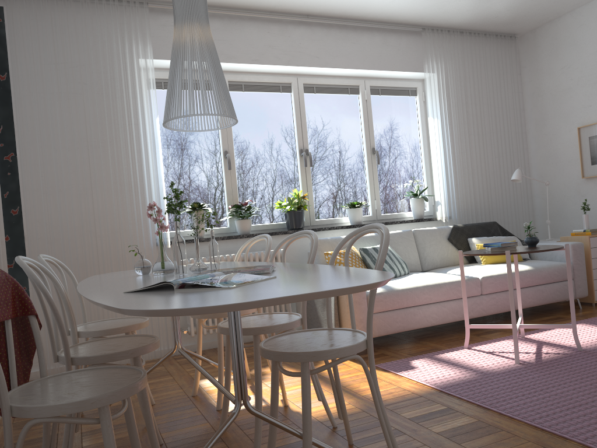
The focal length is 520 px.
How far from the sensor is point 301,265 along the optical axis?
7.19 ft

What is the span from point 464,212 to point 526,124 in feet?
4.62

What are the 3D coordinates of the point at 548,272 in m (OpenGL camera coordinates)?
(2.14, -0.34, -4.41)

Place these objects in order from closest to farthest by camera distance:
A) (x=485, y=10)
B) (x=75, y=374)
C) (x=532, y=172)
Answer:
1. (x=75, y=374)
2. (x=485, y=10)
3. (x=532, y=172)

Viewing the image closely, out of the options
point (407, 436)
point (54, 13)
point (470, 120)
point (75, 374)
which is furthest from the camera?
point (470, 120)

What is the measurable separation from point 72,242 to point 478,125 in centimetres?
419

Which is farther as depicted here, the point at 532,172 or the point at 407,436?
the point at 532,172

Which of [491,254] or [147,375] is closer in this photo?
[491,254]

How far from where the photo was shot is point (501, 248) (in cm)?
333

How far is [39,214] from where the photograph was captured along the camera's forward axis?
383 centimetres

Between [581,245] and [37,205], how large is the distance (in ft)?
14.8

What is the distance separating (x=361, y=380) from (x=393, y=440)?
51.0 inches

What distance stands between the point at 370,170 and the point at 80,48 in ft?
9.44

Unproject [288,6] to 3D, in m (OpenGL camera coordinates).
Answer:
(-0.09, 2.00, -4.57)

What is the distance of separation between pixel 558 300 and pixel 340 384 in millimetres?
3125

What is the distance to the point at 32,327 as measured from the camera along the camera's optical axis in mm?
1704

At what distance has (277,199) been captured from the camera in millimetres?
4951

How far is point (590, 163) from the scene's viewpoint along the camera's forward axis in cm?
518

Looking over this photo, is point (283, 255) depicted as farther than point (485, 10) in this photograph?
No

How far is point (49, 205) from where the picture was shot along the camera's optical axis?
12.7ft

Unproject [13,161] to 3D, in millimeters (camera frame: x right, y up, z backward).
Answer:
(-2126, 535, -3859)

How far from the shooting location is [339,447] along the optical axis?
2165 mm

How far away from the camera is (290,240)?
2696 mm
